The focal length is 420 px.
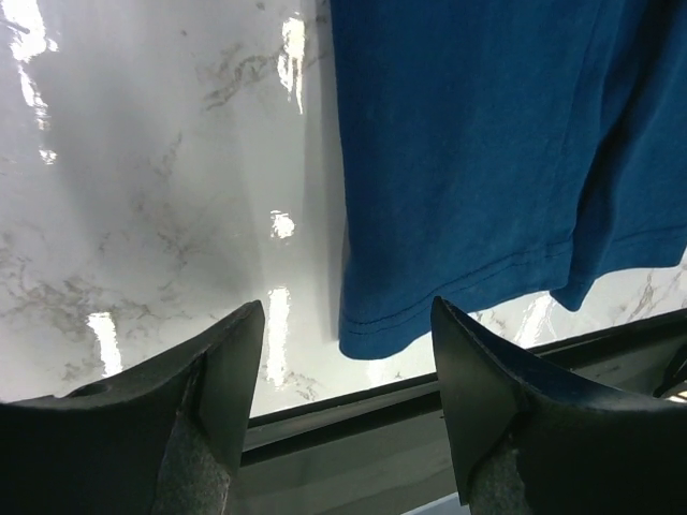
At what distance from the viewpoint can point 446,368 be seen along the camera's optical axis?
12.8 centimetres

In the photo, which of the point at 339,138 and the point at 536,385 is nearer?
the point at 536,385

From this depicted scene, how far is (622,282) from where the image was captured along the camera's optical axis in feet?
0.87

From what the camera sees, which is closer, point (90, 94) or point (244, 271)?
point (90, 94)

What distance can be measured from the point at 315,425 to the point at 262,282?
0.334 ft

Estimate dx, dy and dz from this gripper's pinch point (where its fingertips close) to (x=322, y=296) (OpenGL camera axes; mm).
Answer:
(-9, 4, -20)

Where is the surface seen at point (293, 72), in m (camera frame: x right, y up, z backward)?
(-0.016, 0.053, -0.119)

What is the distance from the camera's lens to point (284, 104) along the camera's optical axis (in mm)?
123

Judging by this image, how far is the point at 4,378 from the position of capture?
13.4 cm

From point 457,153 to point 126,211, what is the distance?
0.11m

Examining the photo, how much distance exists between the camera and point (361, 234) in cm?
15.1

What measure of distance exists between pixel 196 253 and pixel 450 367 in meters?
0.09

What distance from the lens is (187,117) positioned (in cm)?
11.4

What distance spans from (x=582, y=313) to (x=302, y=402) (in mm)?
186

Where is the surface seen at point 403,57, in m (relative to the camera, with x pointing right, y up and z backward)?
(0.016, 0.059, -0.123)

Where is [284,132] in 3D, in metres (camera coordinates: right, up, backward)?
(-0.020, 0.038, -0.127)

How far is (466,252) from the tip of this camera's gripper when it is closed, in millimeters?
62

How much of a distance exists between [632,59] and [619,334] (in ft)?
0.74

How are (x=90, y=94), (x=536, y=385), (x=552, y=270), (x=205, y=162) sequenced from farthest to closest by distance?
1. (x=552, y=270)
2. (x=205, y=162)
3. (x=90, y=94)
4. (x=536, y=385)

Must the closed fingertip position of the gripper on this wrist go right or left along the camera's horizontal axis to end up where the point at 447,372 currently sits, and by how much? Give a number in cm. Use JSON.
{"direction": "right", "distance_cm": 3.1}

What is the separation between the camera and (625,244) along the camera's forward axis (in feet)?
0.73

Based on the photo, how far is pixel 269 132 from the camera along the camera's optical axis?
125 millimetres

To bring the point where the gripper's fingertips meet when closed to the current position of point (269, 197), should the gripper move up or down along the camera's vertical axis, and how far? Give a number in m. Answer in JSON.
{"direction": "up", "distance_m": 0.038}

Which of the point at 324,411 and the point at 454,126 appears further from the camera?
the point at 324,411

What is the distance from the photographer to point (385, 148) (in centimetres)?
13.6

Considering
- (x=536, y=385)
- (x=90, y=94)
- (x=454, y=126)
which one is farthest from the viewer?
(x=454, y=126)

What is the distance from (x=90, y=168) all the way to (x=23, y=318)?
2.10 inches
